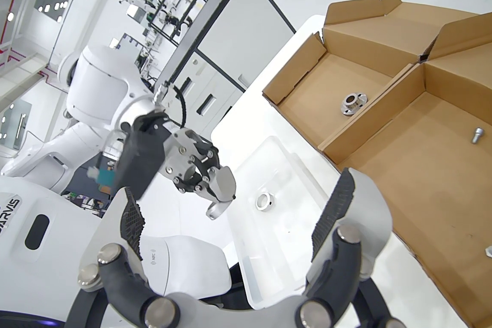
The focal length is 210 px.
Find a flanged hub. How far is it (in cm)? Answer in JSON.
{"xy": [353, 103], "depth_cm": 42.6}
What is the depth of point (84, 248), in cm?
38.7
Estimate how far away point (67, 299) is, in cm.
33.3
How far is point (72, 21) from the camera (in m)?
4.582
